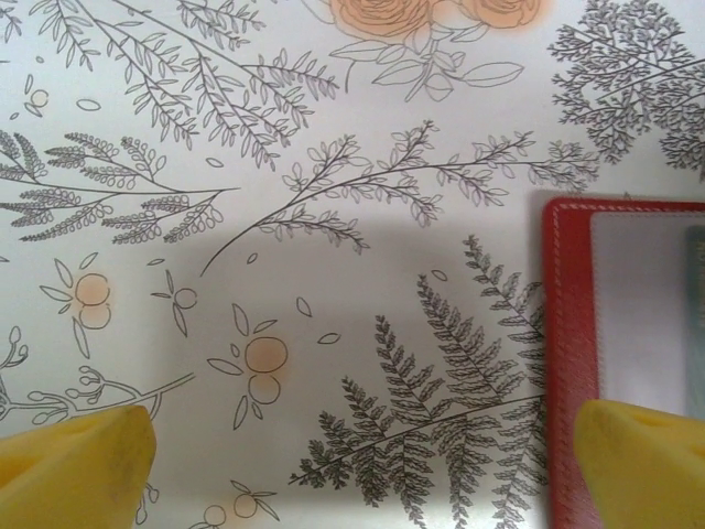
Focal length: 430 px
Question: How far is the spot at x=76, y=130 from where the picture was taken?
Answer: 0.140 m

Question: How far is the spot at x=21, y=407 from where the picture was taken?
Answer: 0.127 m

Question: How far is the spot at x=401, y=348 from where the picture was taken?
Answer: 0.130 m

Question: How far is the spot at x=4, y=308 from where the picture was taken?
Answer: 0.131 m

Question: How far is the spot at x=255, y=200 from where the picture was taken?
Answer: 0.136 m

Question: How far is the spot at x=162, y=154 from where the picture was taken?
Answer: 0.138 m

